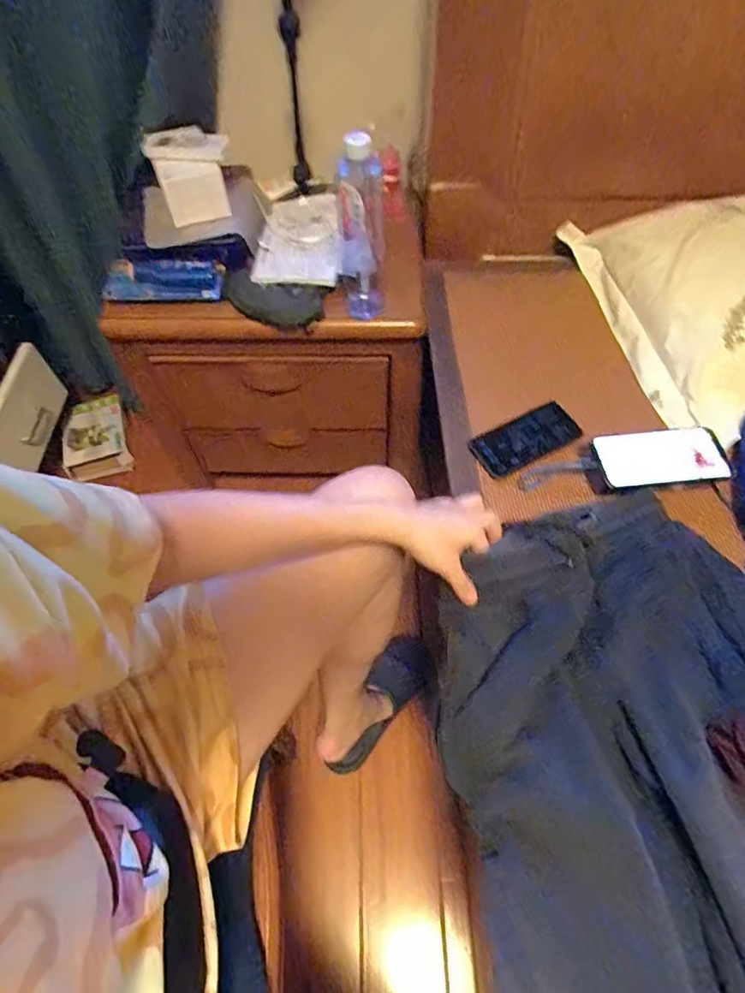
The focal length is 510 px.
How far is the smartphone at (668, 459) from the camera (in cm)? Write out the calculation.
Opposite edges: (591, 460), (722, 447)
Real span across the view ≈ 16.6 cm
Span in the image = √((722 − 591)² + (460 − 447)²) = 132 px
Distance = focal length × real span / span in the image = 510 × 16.6 / 132 = 64.1 cm
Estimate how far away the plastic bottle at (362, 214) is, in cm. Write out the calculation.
Opposite edges: (357, 130), (365, 320)
Real span across the view ≈ 26.5 cm
Span in the image = √((365 − 357)² + (320 − 130)²) = 190 px
Distance = focal length × real span / span in the image = 510 × 26.5 / 190 = 71.1 cm
